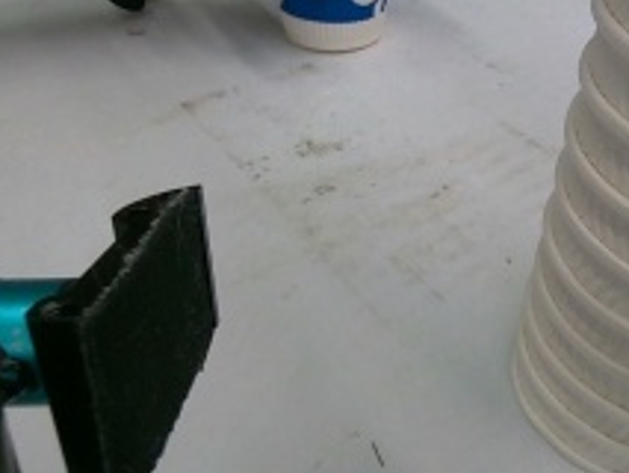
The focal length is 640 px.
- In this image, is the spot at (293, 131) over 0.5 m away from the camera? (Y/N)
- N
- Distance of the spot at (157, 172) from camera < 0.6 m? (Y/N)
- Y
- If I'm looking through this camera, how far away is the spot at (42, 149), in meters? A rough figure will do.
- 0.31 m
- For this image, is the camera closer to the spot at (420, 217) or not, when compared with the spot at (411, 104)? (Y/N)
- Y
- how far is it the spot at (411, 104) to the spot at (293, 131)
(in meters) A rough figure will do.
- 0.06 m
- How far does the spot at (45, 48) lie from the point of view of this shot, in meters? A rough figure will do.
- 0.38 m
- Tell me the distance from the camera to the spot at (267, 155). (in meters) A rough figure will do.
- 0.29 m
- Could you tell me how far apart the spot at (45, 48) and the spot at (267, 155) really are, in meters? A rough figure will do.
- 0.17 m
